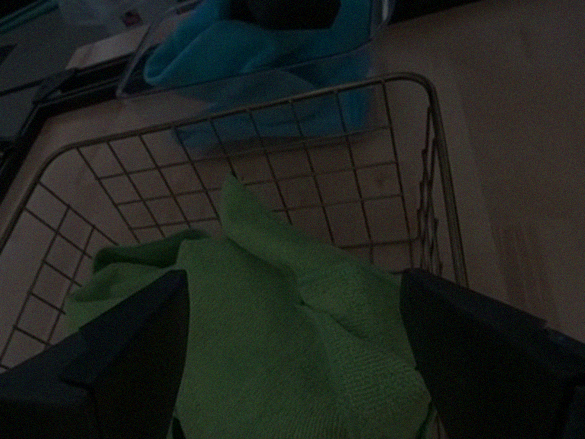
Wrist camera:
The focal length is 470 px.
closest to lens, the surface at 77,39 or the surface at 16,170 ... the surface at 16,170
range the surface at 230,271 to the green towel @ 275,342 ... 0.055 meters
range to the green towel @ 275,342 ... 0.285 meters
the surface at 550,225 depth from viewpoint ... 0.328 meters
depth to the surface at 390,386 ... 0.208 meters
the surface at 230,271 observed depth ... 0.307 meters
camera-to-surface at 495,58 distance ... 0.441 meters
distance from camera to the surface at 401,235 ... 0.358 meters
